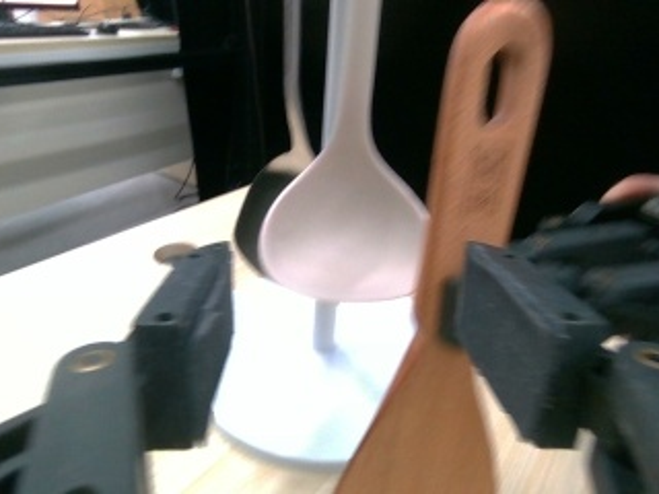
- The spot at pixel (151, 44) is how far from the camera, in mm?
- about 1406 millimeters
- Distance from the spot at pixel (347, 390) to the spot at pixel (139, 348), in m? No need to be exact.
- about 0.27 meters
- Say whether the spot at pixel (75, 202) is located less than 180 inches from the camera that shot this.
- yes
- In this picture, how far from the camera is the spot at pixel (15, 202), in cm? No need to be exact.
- about 134 centimeters
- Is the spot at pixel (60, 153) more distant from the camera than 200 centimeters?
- no
